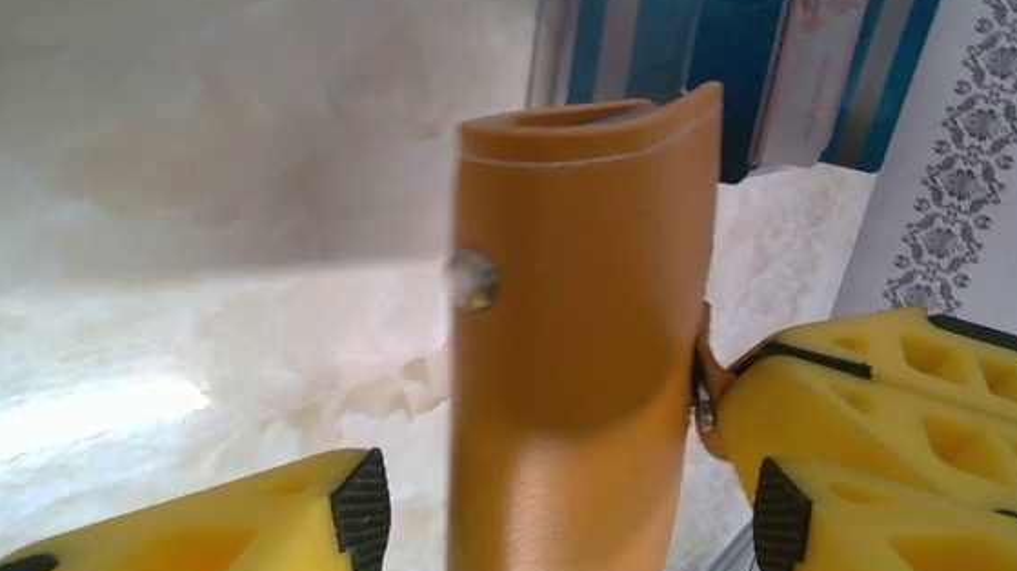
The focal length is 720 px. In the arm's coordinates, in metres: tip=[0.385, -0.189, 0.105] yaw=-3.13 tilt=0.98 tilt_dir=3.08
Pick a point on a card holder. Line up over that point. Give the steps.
Card holder: pixel (570, 330)
Spot straight below the gripper: (190, 273)
Error right in the picture ≈ 0.021 m
Error up in the picture ≈ 0.006 m, ignoring height (the point only appears below the landing spot because of the viewpoint)
Picture right, in the arm's axes = (cos(yaw), sin(yaw)) = (cos(-3.13), sin(-3.13)) = (-1.000, -0.012)
Picture up, in the arm's axes = (-sin(yaw), cos(yaw)) = (0.012, -1.000)
Move = error right × picture right + error up × picture up = 0.021 × (-1.000, -0.012) + 0.006 × (0.012, -1.000) = (-0.021, -0.006) m
Goal = tip + move = (0.385, -0.189) + (-0.021, -0.006) = (0.364, -0.195) m
Distance to move = √((-0.021)² + (-0.006)²) = 0.022 m
Lined up to begin with (within 0.02 m)? 0.022 ≥ 0.02, so no
